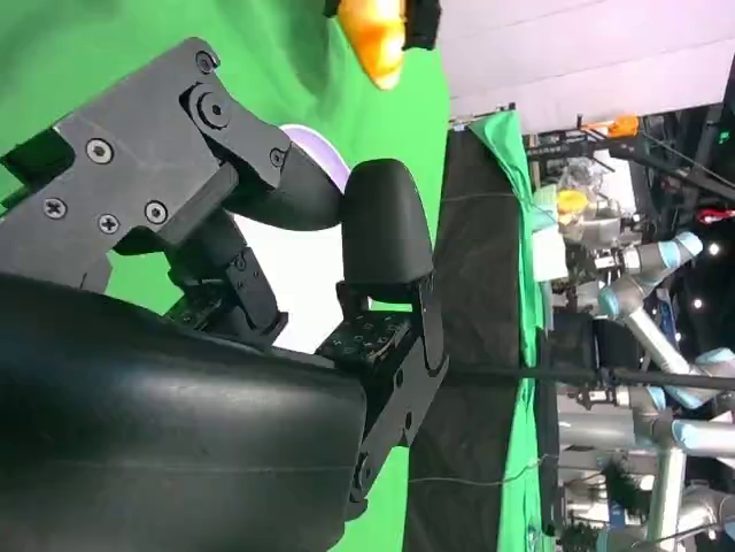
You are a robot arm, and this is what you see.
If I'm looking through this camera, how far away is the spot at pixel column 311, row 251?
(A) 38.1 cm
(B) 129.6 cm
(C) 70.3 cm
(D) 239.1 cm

(A) 38.1 cm

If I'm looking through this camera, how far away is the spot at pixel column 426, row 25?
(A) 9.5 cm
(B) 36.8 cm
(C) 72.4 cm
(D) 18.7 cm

(B) 36.8 cm

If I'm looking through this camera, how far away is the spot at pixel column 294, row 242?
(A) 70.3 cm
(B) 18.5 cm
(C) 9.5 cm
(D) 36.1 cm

(D) 36.1 cm

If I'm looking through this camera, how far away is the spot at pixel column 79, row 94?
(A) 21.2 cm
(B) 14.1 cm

(A) 21.2 cm

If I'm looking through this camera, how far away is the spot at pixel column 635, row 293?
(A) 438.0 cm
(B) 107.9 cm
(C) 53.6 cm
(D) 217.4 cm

(B) 107.9 cm

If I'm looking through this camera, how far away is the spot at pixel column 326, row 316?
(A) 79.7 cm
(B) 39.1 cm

(B) 39.1 cm

